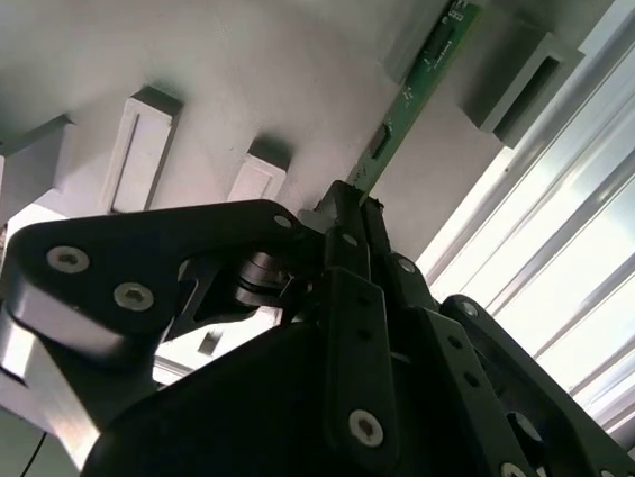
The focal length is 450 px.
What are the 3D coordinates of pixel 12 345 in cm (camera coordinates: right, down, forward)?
(-4.9, 1.7, 7.1)

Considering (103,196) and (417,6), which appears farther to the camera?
(103,196)

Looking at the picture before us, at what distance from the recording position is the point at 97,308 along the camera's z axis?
6.7cm

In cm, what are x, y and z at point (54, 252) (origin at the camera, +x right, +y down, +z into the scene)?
(-4.3, 0.2, 7.2)

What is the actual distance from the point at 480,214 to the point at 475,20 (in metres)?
0.09

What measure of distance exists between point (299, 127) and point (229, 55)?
0.119 ft

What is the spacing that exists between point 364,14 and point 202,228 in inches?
4.03

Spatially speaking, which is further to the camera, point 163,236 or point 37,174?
point 37,174

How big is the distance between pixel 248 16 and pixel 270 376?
0.13m

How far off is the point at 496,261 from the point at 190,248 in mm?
168

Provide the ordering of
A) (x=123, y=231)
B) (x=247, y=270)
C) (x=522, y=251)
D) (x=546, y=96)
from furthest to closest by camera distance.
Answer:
1. (x=522, y=251)
2. (x=546, y=96)
3. (x=247, y=270)
4. (x=123, y=231)

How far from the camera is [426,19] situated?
134 millimetres

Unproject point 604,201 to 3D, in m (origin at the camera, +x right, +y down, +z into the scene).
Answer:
(0.127, -0.016, 0.195)

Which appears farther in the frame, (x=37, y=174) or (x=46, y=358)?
(x=37, y=174)

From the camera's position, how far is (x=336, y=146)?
0.583ft

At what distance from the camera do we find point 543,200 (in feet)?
0.64

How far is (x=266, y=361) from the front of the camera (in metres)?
0.08

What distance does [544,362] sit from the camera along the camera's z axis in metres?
0.25

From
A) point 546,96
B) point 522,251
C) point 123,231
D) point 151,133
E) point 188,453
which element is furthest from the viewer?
point 522,251

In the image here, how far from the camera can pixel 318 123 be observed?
17.3 centimetres

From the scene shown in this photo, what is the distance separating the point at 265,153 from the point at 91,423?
5.17 inches

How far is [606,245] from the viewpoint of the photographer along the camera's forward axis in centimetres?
20.6

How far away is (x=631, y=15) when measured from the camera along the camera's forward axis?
0.512 ft
